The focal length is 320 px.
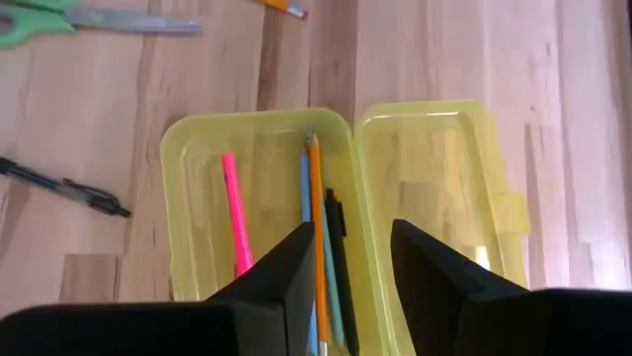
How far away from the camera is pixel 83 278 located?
9.30 inches

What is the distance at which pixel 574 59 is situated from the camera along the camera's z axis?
0.34 metres

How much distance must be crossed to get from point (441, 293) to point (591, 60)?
41.4 centimetres

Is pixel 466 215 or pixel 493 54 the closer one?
pixel 466 215

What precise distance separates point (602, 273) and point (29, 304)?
0.49 meters

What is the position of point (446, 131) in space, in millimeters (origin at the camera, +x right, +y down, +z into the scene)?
(119, -44, 303)

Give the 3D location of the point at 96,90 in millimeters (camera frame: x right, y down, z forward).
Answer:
(-181, -70, 254)

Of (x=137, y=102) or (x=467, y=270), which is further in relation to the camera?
(x=137, y=102)

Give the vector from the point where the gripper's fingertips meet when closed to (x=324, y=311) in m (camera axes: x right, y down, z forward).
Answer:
(-0.008, 0.089, 0.146)

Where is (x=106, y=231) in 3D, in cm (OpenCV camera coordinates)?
(-16.5, 4.1, 24.3)

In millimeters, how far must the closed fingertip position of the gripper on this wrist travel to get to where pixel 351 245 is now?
164

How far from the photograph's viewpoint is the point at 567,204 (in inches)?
12.42

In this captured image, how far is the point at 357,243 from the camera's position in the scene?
10.59 inches

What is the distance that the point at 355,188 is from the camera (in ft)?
0.91

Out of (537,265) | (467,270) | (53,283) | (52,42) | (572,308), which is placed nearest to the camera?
(572,308)

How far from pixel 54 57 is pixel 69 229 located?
137 millimetres

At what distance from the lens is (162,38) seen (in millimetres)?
269

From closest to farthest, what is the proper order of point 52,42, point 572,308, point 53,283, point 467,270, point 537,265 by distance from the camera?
point 572,308
point 467,270
point 53,283
point 52,42
point 537,265

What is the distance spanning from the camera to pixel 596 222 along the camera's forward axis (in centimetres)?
31.8

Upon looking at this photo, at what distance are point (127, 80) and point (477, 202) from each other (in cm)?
32.4

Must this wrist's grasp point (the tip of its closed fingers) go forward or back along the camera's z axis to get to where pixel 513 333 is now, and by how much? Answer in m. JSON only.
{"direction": "back", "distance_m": 0.064}

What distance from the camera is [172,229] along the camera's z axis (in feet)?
0.82

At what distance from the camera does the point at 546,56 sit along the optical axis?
33.4 cm

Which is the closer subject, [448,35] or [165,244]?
[165,244]

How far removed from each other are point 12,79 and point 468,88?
1.278 feet

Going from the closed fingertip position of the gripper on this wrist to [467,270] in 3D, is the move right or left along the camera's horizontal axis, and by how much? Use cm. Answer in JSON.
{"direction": "right", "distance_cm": 2.1}

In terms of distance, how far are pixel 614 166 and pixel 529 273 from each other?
153mm
